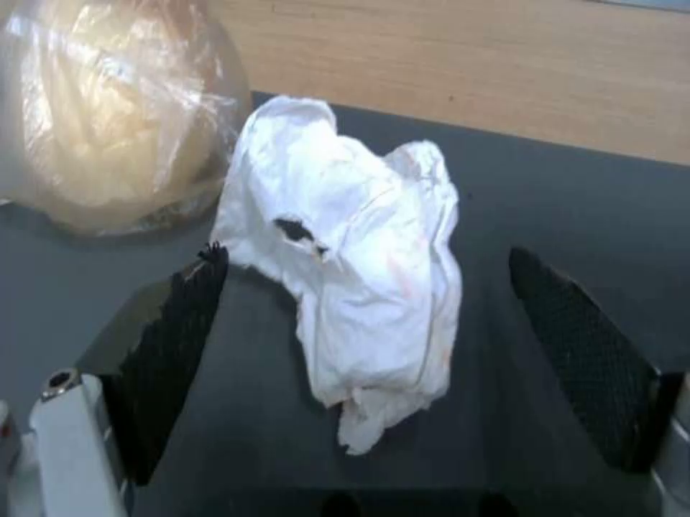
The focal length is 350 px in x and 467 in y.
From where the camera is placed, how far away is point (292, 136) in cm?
9.4

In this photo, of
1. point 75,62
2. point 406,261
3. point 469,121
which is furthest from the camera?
point 469,121

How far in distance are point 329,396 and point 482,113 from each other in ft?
0.59

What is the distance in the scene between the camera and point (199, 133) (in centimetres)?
12.4

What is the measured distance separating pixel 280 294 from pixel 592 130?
0.21 m

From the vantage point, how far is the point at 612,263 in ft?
0.48

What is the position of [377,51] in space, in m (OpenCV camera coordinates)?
(0.024, -0.117, 0.269)

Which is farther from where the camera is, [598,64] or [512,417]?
[598,64]

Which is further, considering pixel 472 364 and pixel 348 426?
pixel 472 364

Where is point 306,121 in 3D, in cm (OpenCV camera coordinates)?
(-1.1, -2.8, 9.7)

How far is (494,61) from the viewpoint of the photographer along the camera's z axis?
0.27 m

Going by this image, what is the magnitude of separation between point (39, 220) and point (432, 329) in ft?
0.50

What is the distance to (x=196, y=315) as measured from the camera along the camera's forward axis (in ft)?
0.32

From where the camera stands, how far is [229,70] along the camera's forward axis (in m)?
0.14

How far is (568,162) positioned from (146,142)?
0.20 meters

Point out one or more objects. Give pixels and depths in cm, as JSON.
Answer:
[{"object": "crumpled tissue", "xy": [353, 259], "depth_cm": 9.0}]

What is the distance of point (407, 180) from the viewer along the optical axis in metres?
0.10

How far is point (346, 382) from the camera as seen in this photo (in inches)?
3.55
